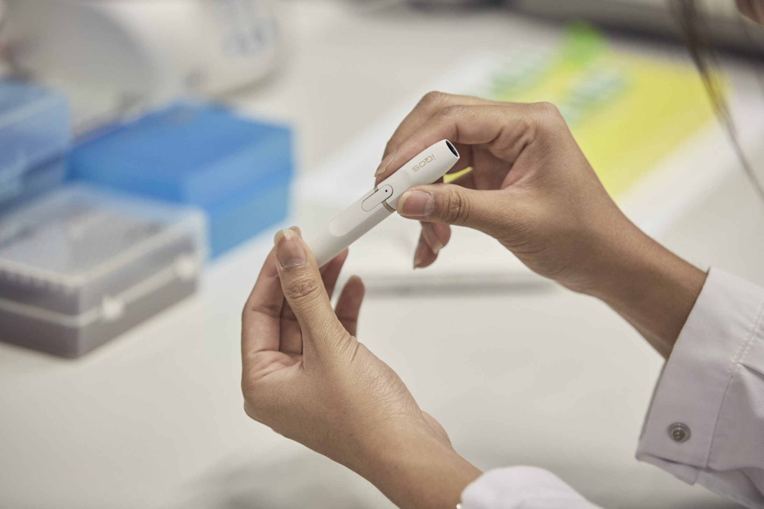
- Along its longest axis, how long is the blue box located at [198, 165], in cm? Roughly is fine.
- 13 cm
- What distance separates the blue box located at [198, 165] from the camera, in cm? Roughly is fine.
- 76 cm
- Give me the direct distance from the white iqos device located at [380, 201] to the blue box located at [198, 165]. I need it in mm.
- 219 mm
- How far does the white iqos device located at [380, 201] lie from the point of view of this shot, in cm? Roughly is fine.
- 57 cm
